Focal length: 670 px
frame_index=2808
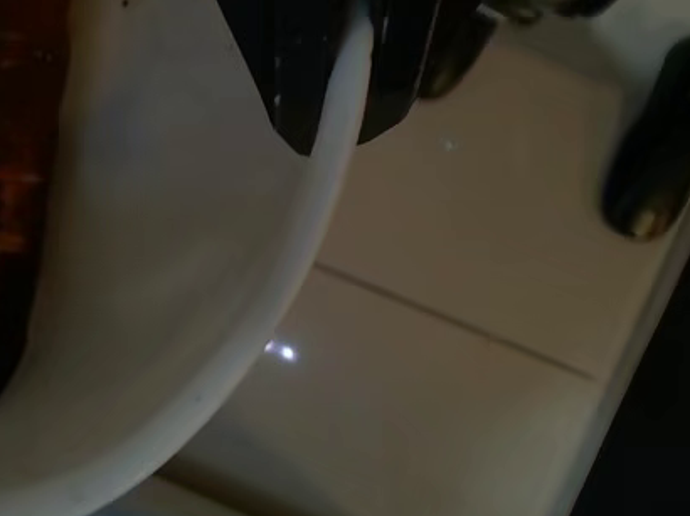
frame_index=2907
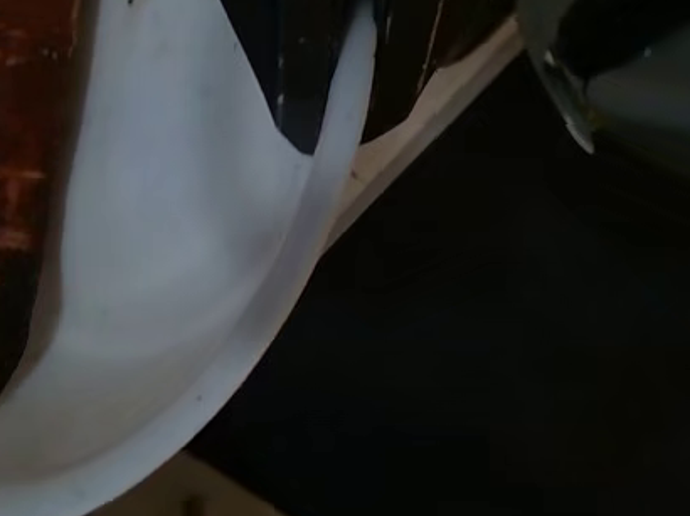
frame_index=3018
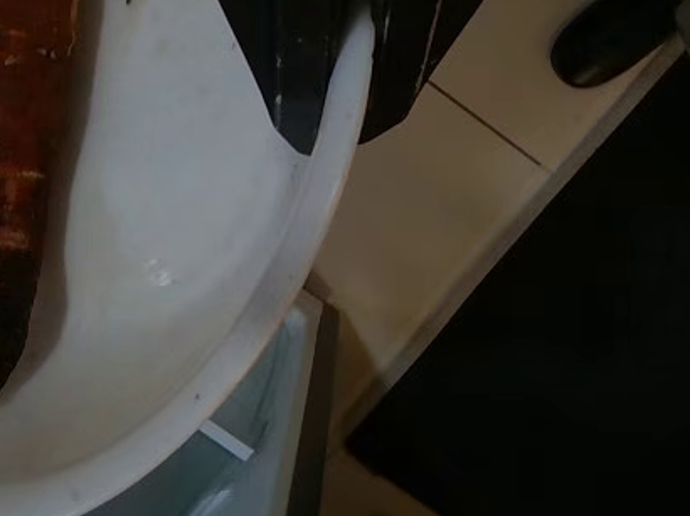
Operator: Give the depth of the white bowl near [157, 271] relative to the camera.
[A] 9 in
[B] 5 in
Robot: B
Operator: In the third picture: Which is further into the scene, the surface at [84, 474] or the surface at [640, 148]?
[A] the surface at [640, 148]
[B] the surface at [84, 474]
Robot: A
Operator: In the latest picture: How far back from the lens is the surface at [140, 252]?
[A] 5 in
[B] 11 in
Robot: A
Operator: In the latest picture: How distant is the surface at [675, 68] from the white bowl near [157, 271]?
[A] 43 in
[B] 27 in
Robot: B
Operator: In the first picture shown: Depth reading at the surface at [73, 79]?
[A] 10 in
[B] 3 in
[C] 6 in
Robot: C
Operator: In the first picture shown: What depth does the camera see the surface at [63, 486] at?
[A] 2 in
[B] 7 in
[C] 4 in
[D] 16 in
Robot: C
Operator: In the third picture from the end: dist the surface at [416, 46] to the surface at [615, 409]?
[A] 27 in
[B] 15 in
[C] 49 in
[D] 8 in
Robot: A
